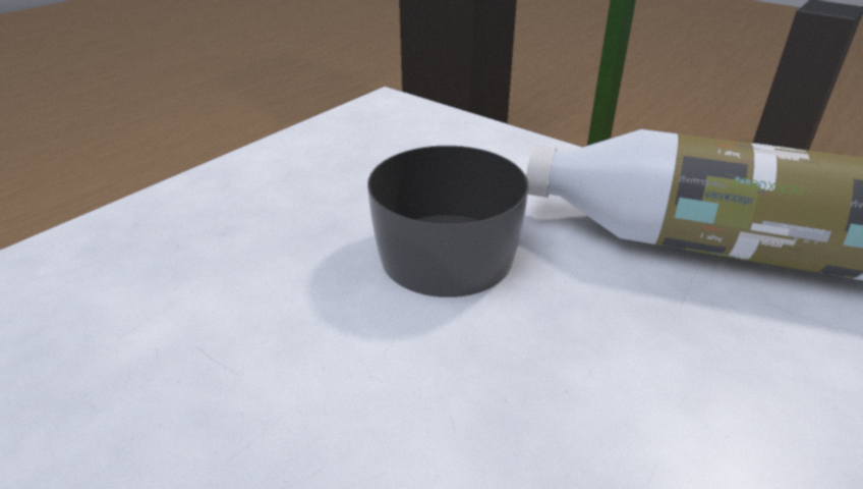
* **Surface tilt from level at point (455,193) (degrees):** 83°
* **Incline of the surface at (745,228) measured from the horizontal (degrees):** 87°
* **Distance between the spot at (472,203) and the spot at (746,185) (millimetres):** 146 mm
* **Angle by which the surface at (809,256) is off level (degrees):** 72°
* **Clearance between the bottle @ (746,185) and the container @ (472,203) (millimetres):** 13 mm
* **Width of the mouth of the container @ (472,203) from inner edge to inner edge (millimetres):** 82 mm
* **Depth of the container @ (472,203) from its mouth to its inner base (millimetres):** 45 mm
